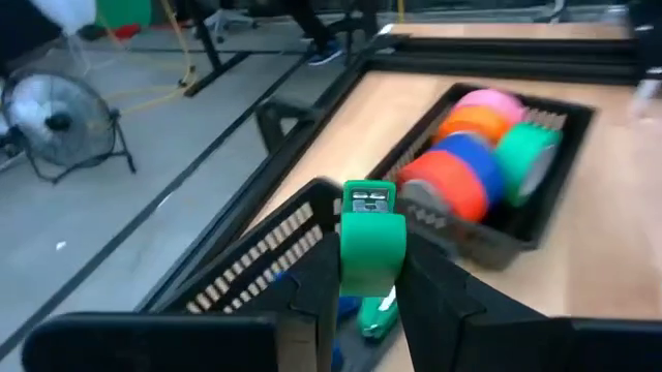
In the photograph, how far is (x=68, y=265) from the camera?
1.441 metres

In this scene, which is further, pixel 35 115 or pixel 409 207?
pixel 35 115

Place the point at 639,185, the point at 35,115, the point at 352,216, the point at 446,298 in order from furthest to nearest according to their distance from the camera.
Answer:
the point at 35,115 > the point at 639,185 > the point at 352,216 > the point at 446,298

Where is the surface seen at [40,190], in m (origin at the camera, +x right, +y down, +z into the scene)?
(-1.674, 0.006, 1.889)

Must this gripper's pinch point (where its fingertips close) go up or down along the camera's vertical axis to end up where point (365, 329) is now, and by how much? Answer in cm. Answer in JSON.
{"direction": "down", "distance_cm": 6.3}

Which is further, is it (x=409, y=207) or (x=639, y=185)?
(x=639, y=185)

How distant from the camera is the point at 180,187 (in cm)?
170.2

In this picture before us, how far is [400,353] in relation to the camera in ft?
0.655

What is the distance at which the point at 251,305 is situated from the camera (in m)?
0.062

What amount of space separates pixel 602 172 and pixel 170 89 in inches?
113.81

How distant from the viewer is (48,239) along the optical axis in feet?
5.199

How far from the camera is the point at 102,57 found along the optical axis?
347.2 cm

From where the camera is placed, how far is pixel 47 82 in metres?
1.655

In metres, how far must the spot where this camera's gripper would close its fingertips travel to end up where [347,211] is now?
0.014

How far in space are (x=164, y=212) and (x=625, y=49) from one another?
1.678 m

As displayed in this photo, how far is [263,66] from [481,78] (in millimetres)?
2502

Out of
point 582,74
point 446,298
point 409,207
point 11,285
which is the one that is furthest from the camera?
point 11,285

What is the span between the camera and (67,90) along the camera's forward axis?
168.0 centimetres

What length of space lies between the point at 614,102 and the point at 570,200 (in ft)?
0.515

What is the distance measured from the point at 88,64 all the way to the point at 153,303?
4169mm

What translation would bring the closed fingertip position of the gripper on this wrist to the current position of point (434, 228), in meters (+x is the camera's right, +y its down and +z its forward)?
(0.053, 0.005, 0.099)

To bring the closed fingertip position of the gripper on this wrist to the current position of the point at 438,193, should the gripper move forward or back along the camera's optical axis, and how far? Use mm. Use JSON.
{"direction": "forward", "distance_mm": 106}

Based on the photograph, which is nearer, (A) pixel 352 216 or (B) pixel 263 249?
(A) pixel 352 216

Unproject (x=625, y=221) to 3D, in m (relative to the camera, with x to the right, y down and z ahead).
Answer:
(0.208, 0.023, 0.237)

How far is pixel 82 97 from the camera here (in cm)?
170.2

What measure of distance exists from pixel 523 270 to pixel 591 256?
46mm

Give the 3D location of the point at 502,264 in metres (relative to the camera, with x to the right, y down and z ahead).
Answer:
(0.110, 0.049, 0.217)
